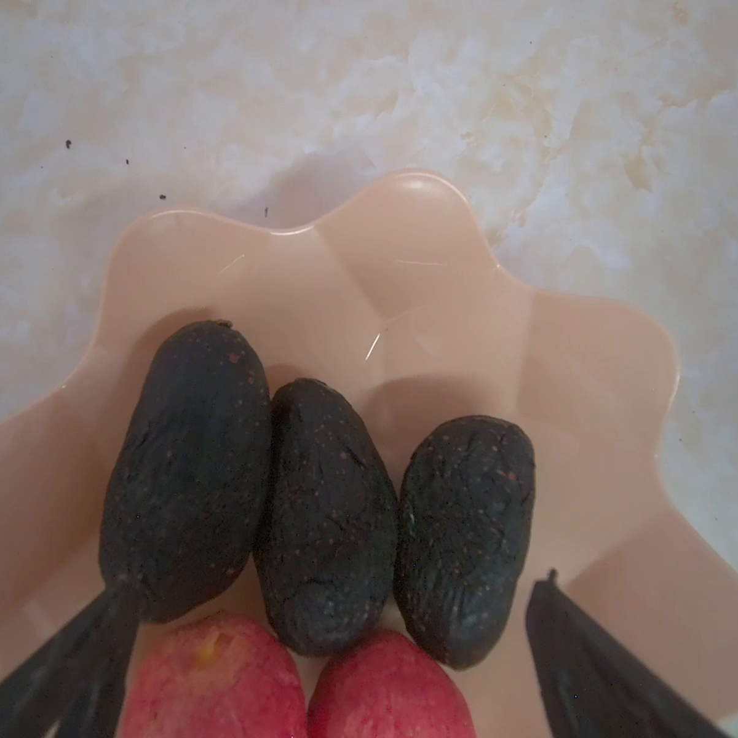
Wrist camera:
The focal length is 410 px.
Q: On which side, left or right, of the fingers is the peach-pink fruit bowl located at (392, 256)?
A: Should be right.
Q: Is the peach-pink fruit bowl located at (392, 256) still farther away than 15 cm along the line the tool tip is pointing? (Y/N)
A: N.
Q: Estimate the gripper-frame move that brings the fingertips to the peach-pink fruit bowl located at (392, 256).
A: Go 2.7 cm right, 5.1 cm up and 10.4 cm forward.
